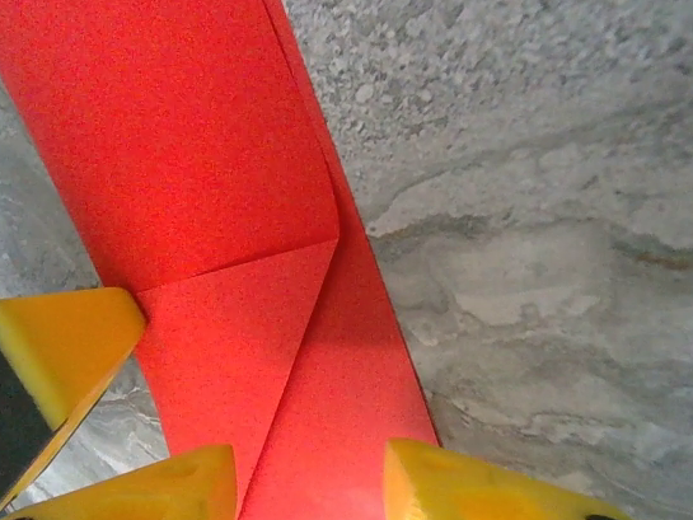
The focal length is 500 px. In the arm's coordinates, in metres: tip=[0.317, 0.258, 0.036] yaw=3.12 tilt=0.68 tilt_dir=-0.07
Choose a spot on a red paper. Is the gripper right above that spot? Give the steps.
Red paper: at (160, 89)
Where the gripper would land: (365, 413)
Error right in the image ≈ -0.052 m
Error up in the image ≈ 0.065 m
Image right, in the arm's axes = (cos(yaw), sin(yaw)) = (cos(3.12), sin(3.12)) = (-1.000, 0.022)
Image up, in the arm's axes = (-sin(yaw), cos(yaw)) = (-0.022, -1.000)
Move = error right × image right + error up × image up = -0.052 × (-1.000, 0.022) + 0.065 × (-0.022, -1.000) = (0.051, -0.066) m
Target = tip + move = (0.317, 0.258) + (0.051, -0.066) = (0.368, 0.192) m
Length of the move = √(0.051² + (-0.066)²) = 0.083 m
Lined up (within 0.02 m)? 0.083 ≥ 0.02, so no
